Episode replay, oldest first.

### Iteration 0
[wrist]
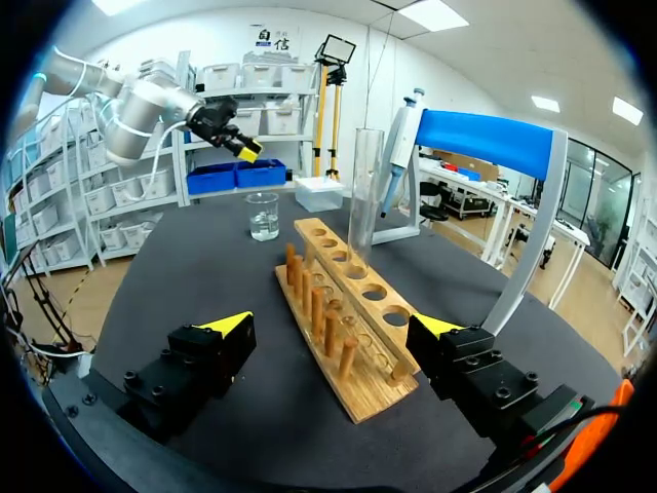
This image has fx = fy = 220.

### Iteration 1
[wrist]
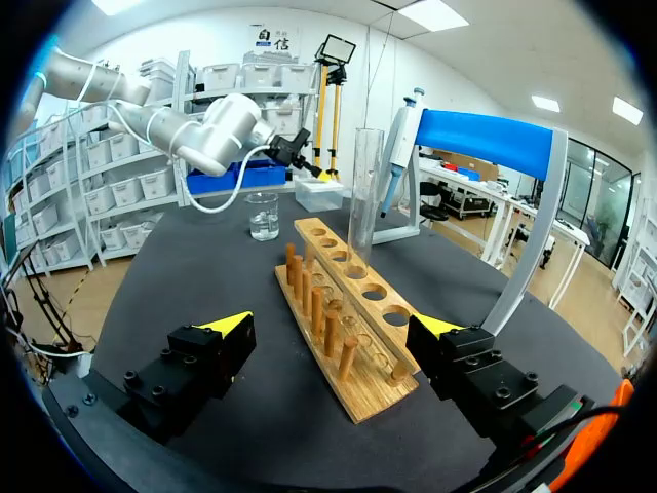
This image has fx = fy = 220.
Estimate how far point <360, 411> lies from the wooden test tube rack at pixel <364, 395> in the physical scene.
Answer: approx. 1.6 cm
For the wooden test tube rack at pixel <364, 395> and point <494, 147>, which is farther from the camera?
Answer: point <494, 147>
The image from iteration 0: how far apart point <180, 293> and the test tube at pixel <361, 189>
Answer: approx. 29.5 cm
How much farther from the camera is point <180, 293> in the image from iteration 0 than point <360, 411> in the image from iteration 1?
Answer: 12.3 cm
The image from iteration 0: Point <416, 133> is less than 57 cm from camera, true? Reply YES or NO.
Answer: YES
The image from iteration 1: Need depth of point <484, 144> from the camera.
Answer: approx. 20.9 cm
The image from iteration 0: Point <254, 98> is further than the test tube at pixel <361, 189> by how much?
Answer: approx. 141.4 cm
